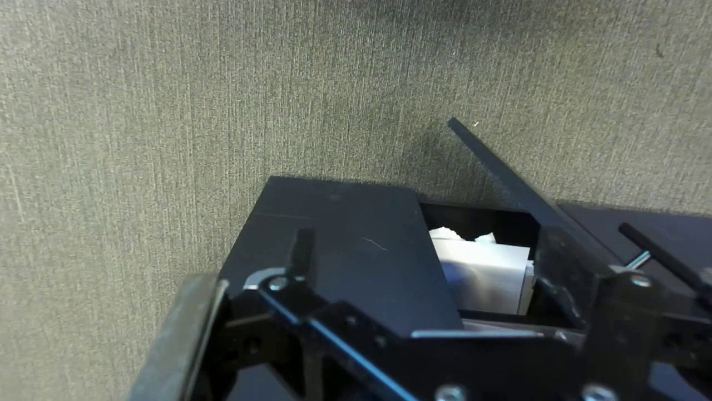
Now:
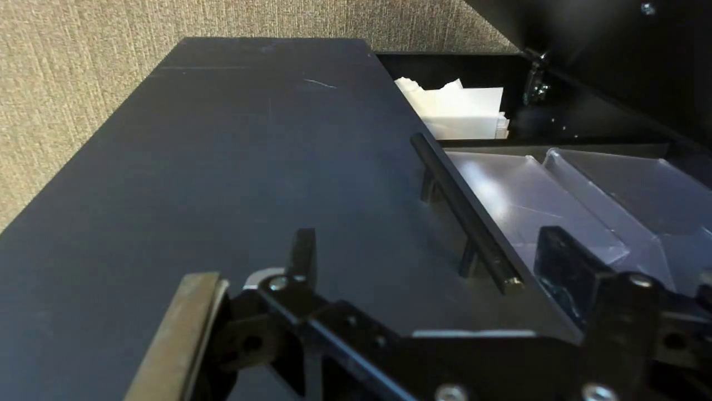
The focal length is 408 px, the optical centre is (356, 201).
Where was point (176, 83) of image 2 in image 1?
[266, 232]
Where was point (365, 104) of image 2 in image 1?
[409, 273]
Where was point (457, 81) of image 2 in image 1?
[490, 235]
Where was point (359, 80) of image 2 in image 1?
[406, 243]
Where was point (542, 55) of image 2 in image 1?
hidden
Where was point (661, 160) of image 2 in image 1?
hidden
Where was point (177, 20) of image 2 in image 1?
[265, 156]
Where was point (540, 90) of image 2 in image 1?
hidden
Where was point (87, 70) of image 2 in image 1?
[188, 186]
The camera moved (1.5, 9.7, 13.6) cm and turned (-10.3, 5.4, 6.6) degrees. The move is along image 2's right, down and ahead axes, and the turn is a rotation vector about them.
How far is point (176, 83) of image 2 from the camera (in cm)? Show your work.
Match in image 1: (266, 232)
Lens distortion: small
Corrected for the turn = (266, 232) rotated by (10.3, -5.4, -6.6) degrees = (225, 171)
Shift in y = 171 - 83 = 88 px
Pixels from centre = 171 - 201 = -30 px
Depth = (focal length * move down - pixels from centre * move ahead) / shift = (408 * 9.7 - (-30) * 13.6) / 88 = (3957.6 - (-408)) / 88 = 4365.6 / 88 = 49.6 cm
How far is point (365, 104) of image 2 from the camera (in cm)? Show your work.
Match in image 1: (409, 273)
Lens distortion: small
Corrected for the turn = (409, 273) rotated by (10.3, -5.4, -6.6) degrees = (373, 195)
Shift in y = 195 - 104 = 91 px
Pixels from centre = 195 - 201 = -6 px
Depth = (focal length * move down - pixels from centre * move ahead) / shift = (408 * 9.7 - (-6) * 13.6) / 91 = (3957.6 - (-81.6)) / 91 = 4039.2 / 91 = 44.4 cm
